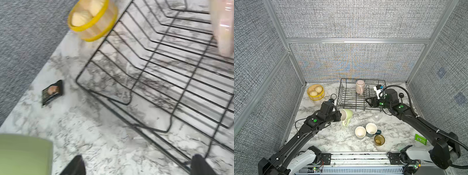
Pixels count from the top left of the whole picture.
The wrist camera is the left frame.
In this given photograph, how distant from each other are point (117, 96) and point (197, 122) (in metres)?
0.203

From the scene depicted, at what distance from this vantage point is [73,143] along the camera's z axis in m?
0.457

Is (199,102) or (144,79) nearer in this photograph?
(199,102)

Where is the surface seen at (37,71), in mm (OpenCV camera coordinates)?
(-322, -65, 750)

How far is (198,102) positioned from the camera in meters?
0.320

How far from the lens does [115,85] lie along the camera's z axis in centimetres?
46.1

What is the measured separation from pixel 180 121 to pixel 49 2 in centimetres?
64.2

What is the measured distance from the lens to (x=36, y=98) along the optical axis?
0.629 m

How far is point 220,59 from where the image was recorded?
12.83 inches

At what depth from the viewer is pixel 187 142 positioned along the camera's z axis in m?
0.306

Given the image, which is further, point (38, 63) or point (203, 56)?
point (38, 63)

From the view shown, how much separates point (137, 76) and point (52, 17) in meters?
0.475

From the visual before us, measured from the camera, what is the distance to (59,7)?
708 mm

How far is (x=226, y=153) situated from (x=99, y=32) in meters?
0.454

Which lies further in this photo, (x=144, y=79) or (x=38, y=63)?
(x=38, y=63)

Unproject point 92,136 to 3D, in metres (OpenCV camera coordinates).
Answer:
(-0.055, 0.107, 0.434)

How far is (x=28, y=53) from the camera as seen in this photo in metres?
0.701

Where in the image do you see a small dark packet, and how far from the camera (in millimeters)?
(52, 92), 561 millimeters
